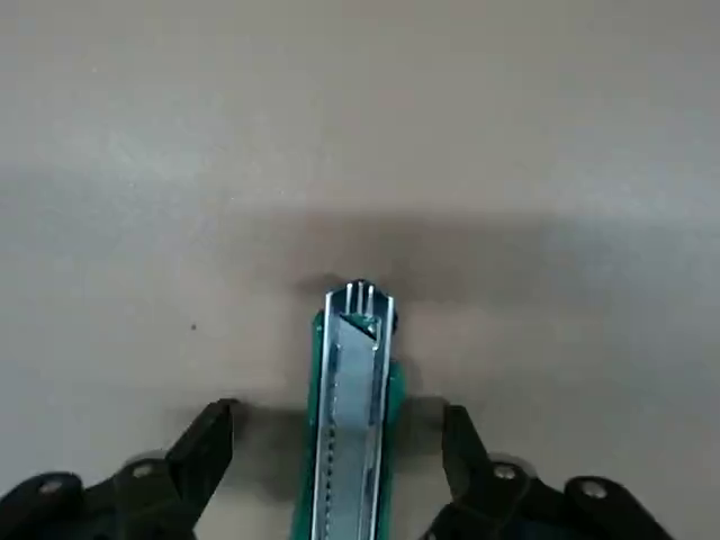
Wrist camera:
Query: What's the range from the camera to the spot at column 449, row 83?
Result: around 139 millimeters
Query: Check: the spot at column 505, row 431 nearer than 300 millimeters to camera? Return a boolean.
Result: true
Query: Tell me the distance between the camera and the spot at column 242, row 158.
Result: around 140 millimeters
Query: I'm wondering how far the spot at column 671, row 510 is from the spot at column 449, row 83.
Result: around 169 millimeters
